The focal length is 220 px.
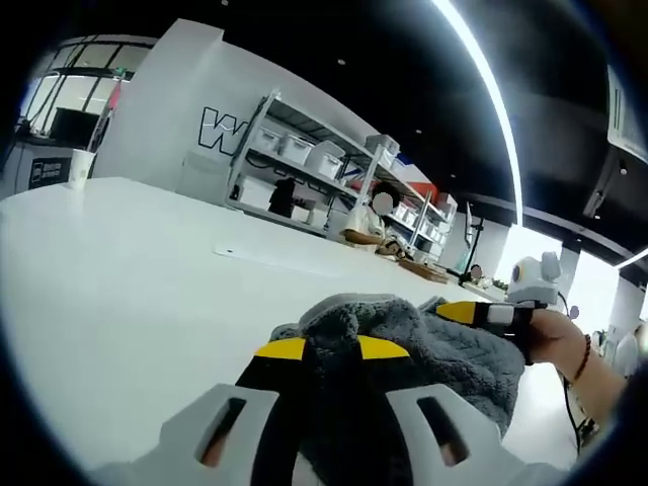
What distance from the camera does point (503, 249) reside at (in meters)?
3.84

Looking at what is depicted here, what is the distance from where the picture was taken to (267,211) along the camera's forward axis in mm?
2143

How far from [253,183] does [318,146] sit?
796 millimetres

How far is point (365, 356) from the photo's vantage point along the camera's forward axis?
84 mm

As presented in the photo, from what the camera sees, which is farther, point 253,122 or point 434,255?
point 434,255

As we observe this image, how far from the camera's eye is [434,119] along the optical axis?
8.465 ft

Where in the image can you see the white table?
(122,263)

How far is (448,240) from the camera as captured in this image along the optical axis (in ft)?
14.75

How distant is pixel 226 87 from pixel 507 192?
17.270 feet

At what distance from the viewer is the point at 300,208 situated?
255.4 cm

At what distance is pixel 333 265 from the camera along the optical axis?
59.1 cm

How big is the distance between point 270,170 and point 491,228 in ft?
16.89

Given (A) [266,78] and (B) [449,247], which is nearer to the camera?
(A) [266,78]

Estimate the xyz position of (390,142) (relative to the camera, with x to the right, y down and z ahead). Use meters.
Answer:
(0.878, -1.413, 2.673)

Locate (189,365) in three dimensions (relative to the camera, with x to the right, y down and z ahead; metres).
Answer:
(-0.089, 0.079, 0.100)

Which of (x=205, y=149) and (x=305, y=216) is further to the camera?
(x=305, y=216)

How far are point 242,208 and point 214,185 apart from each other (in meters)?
0.47

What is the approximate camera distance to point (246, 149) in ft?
6.46
